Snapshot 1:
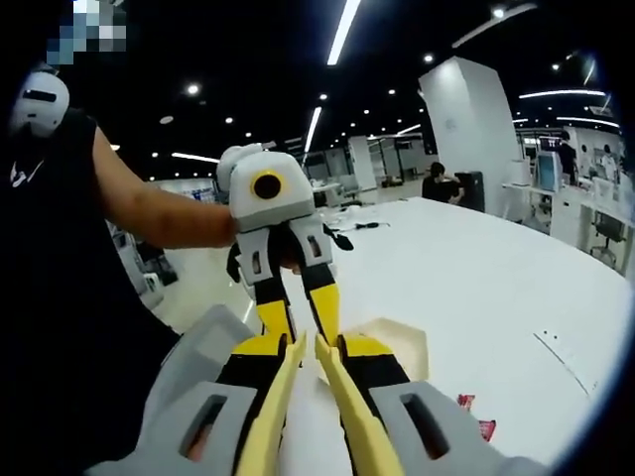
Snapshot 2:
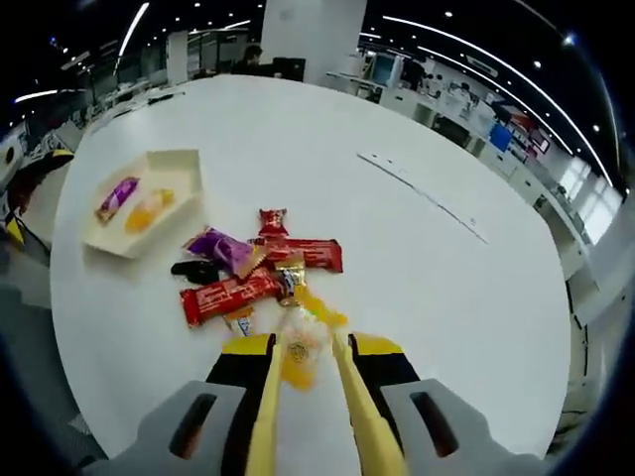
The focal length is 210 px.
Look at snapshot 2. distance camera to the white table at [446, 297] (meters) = 0.20
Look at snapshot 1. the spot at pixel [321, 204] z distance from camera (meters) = 5.67
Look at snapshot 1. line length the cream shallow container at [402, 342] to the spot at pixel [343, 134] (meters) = 6.15
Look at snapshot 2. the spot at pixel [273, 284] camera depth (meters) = 0.17
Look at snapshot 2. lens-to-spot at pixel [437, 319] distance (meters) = 0.18
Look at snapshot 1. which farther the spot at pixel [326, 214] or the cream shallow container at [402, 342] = spot at pixel [326, 214]
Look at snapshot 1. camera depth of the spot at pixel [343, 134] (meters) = 5.48
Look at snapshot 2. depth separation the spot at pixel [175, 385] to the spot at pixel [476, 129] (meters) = 1.31
